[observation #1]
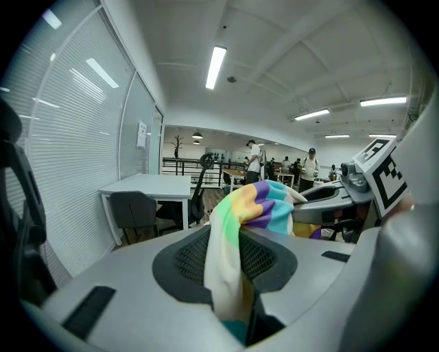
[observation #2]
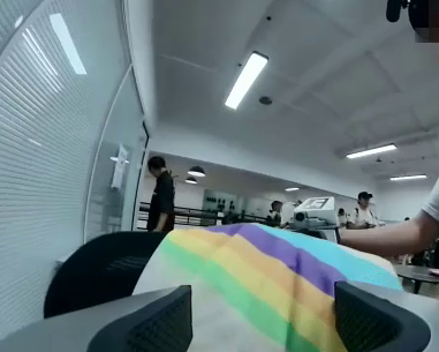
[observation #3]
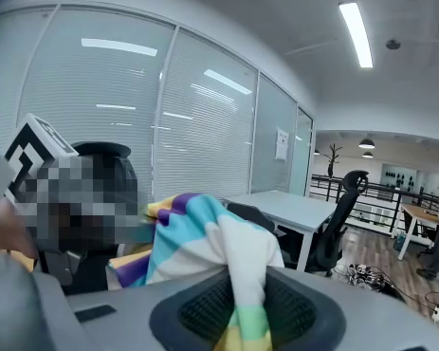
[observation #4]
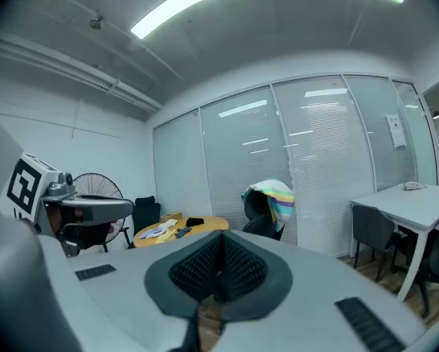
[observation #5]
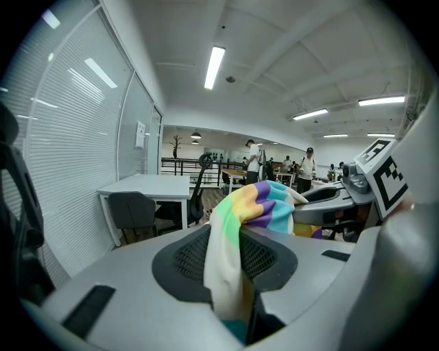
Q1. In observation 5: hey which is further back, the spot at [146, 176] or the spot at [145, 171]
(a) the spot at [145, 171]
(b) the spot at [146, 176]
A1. (a)

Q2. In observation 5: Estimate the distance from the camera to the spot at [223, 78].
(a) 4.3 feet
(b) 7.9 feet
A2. (b)

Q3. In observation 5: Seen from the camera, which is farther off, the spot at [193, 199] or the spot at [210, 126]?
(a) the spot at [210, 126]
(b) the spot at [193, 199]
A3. (a)

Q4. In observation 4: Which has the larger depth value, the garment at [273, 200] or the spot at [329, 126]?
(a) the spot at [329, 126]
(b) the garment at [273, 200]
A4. (a)

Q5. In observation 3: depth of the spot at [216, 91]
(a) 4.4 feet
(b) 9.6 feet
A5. (a)

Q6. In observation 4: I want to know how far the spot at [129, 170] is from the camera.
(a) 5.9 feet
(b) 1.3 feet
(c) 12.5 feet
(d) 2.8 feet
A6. (a)

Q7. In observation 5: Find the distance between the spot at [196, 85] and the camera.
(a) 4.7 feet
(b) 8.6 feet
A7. (b)

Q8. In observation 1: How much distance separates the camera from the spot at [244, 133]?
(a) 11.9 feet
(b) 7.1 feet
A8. (a)

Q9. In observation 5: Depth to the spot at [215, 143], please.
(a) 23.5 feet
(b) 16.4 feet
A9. (b)

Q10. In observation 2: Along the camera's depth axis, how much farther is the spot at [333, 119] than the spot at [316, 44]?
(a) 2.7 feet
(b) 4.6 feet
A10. (b)

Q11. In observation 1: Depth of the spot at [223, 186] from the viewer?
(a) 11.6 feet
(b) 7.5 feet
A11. (a)

